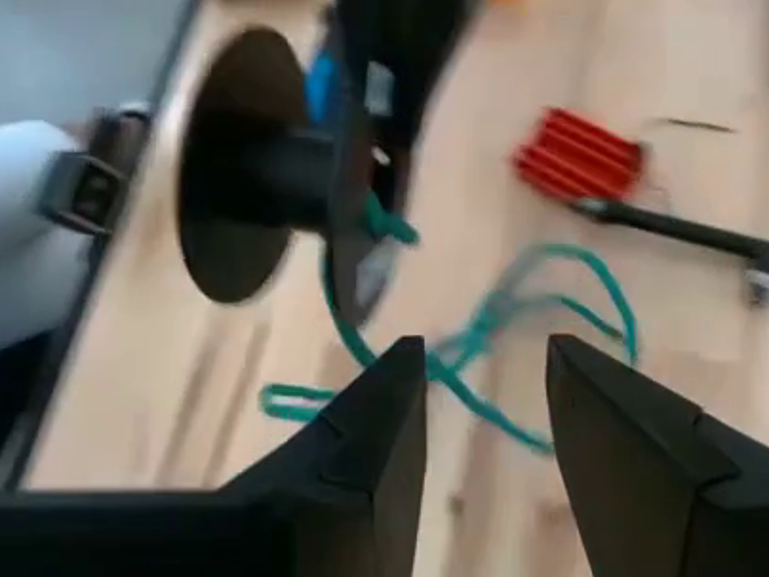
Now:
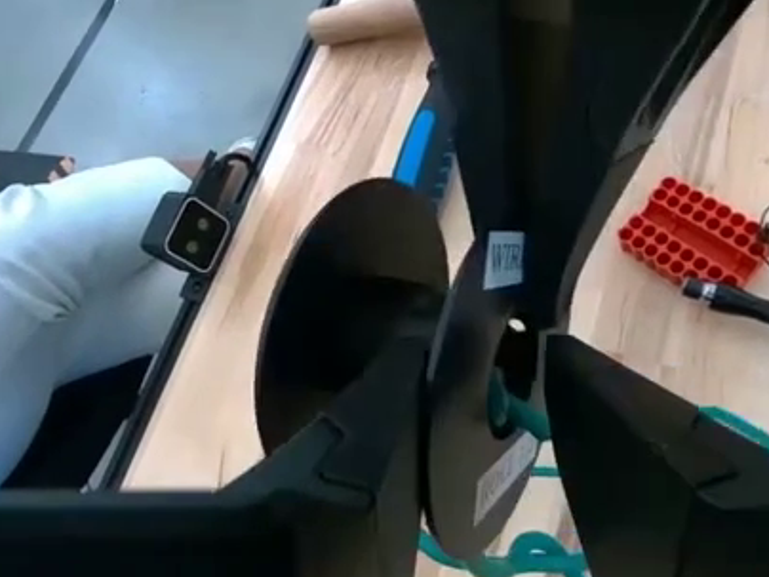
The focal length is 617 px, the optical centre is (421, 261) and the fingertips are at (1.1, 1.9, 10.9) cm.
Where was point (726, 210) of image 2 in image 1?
[605, 134]
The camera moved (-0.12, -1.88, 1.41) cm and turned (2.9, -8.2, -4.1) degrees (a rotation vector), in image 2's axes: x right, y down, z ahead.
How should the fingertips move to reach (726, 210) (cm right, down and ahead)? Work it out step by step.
Match in image 1: (605, 134)
Lens distortion: small
Without the rotation = (605, 134) rotated by (-2.9, 8.2, 4.1) degrees = (712, 177)
Disparity in y = 177 - 210 = -33 px
Pixels from centre = 177 - 261 = -84 px
Depth = (focal length × move down - pixels from centre × move ahead) / disparity = (617 × (-1.88) - (-84) × 1.41) / (-33) = (-1159.96 - (-118.44)) / (-33) = -1041.52 / (-33) = 31.6 cm
Right of the camera = (x - centre x) × depth / focal length = (726 - 421) × 31.6 / 617 = 15.6 cm
Down from the camera = (y - centre y) × depth / focal length = (210 - 261) × 31.6 / 617 = -2.6 cm
Offset = (right, down, depth) - fingertips = (15.6, -2.6, 31.6) - (1.1, 1.9, 10.9) = (14.5, -4.5, 20.7) cm
If I closed now, would that point be between the fingertips? no
